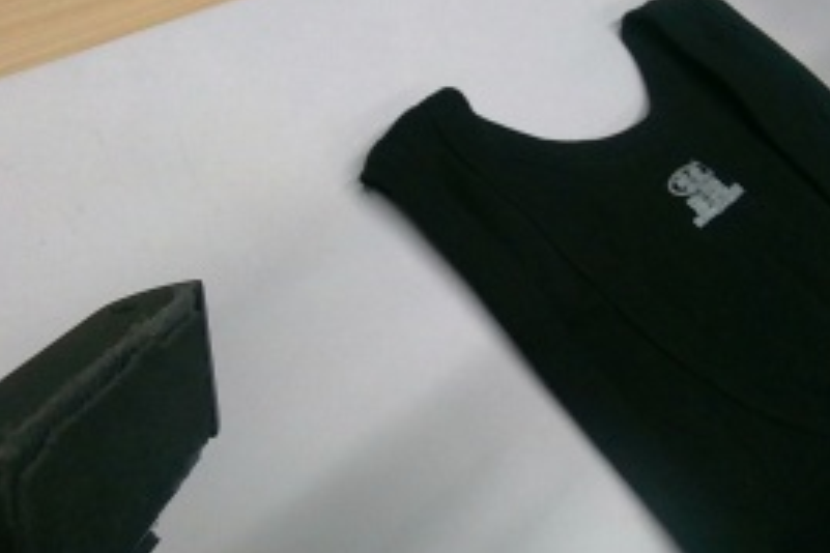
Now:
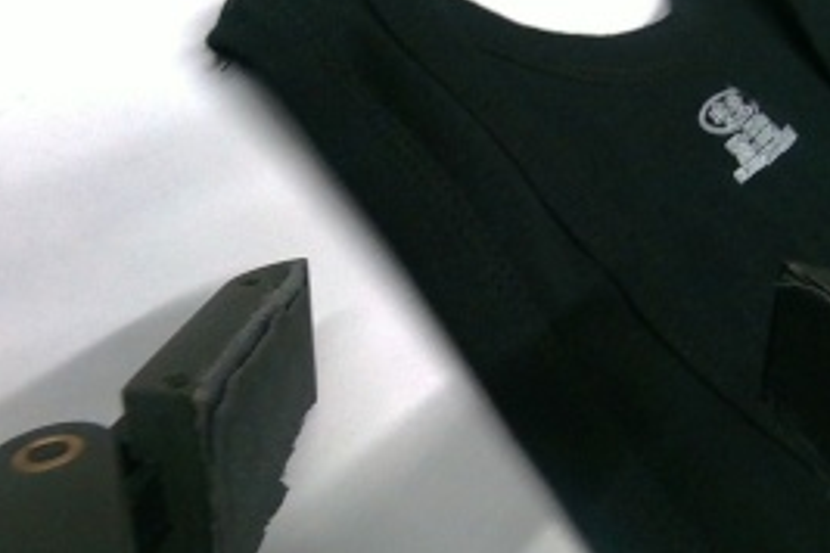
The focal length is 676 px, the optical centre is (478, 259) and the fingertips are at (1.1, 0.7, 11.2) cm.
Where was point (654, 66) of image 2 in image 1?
[636, 155]
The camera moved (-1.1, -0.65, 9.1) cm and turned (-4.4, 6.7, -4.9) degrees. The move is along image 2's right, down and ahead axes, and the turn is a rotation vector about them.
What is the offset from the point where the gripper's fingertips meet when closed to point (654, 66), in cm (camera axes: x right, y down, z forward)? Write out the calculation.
Same point in image 1: (636, 155)
Lens distortion: small
With the camera's turn undone = (636, 155) rotated by (4.4, -6.7, 4.9) degrees = (567, 114)
Disparity in x = 567 - 654 = -87 px
Pixels from centre = 567 - 478 = 89 px
Depth = (focal length * move right - pixels from centre * move ahead) / disparity = (676 * (-1.1) - 89 * 9.1) / (-87) = (-743.6 - 809.9) / (-87) = -1553.5 / (-87) = 17.9 cm
Right of the camera = (x - centre x) * depth / focal length = (654 - 478) * 17.9 / 676 = 4.7 cm
Down from the camera = (y - centre y) * depth / focal length = (66 - 259) * 17.9 / 676 = -5.1 cm
From the fingertips = (right, down, depth) - fingertips = (4.7, -5.1, 17.9) - (1.1, 0.7, 11.2) = (3.6, -5.8, 6.7) cm
Between the fingers? no
